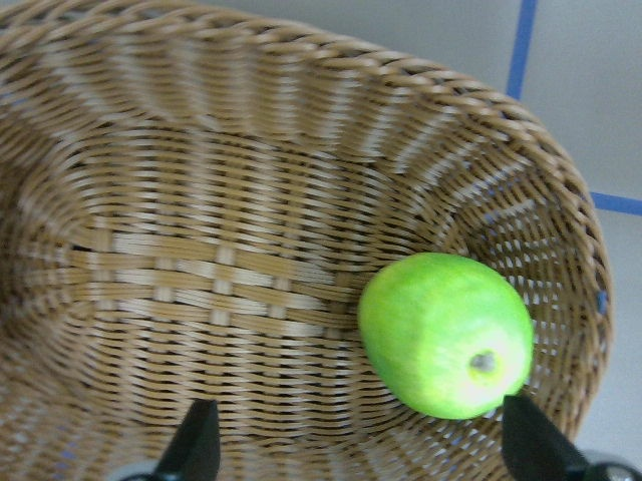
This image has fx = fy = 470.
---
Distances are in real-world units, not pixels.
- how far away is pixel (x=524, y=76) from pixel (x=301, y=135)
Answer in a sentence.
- The direct distance between pixel (x=301, y=135) and pixel (x=524, y=76) works out to 14.8 cm.
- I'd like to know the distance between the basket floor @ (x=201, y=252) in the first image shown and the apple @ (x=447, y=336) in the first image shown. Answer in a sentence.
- The distance separating the basket floor @ (x=201, y=252) in the first image shown and the apple @ (x=447, y=336) in the first image shown is roughly 13.3 cm.
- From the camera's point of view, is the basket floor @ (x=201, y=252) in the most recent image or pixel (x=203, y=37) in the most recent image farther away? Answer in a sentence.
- Measured from the camera, the farther of pixel (x=203, y=37) in the most recent image and the basket floor @ (x=201, y=252) in the most recent image is the basket floor @ (x=201, y=252) in the most recent image.
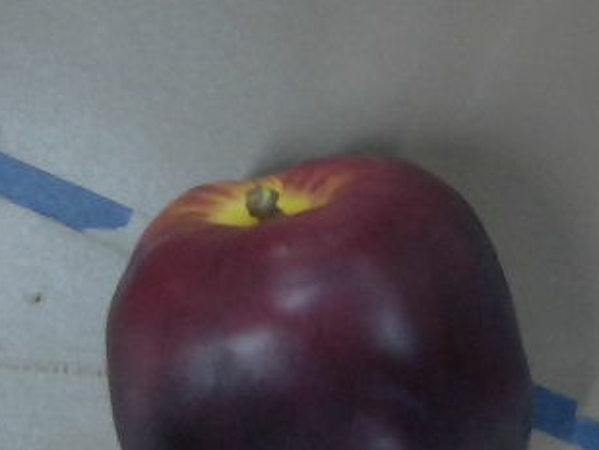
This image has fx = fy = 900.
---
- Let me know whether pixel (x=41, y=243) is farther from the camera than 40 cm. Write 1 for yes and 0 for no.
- 0
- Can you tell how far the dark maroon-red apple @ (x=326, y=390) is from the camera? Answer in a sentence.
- The dark maroon-red apple @ (x=326, y=390) lies at roughly 14.2 cm from the camera.
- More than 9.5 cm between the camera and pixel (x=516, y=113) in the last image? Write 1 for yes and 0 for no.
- 1
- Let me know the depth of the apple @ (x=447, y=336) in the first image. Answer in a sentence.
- In camera coordinates, the apple @ (x=447, y=336) in the first image has a depth of 21.2 cm.
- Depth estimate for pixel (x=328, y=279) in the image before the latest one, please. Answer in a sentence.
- The distance between the camera and pixel (x=328, y=279) in the image before the latest one comes out to 26.5 cm.
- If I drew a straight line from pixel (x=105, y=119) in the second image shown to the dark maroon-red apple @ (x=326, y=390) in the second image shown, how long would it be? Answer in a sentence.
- As the crow flies, pixel (x=105, y=119) in the second image shown to the dark maroon-red apple @ (x=326, y=390) in the second image shown is 9.1 cm.
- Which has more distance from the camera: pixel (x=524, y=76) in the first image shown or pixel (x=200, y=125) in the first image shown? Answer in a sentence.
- Looking at pixel (x=200, y=125) in the first image shown and pixel (x=524, y=76) in the first image shown, the one further back is pixel (x=524, y=76) in the first image shown.
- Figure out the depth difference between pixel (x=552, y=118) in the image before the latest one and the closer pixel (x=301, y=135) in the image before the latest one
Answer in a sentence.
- Taking pixel (x=301, y=135) in the image before the latest one as the reference, pixel (x=552, y=118) in the image before the latest one is farther away by 4.6 cm.
